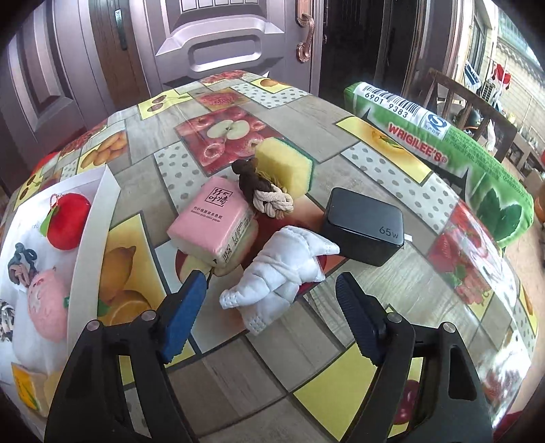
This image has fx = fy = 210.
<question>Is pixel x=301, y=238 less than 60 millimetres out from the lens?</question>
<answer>no</answer>
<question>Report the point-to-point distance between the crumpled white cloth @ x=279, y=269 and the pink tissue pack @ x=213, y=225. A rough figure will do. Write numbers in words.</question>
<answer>seventy-four millimetres</answer>
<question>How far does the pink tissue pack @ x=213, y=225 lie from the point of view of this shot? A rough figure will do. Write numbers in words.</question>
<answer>one hundred fifty-two millimetres</answer>
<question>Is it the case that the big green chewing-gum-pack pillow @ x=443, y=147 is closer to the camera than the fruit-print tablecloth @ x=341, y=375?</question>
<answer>no</answer>
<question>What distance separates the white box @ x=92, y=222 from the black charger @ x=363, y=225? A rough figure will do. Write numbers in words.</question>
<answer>two hundred thirty-nine millimetres</answer>
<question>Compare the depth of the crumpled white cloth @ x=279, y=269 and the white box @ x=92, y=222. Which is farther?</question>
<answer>the white box</answer>
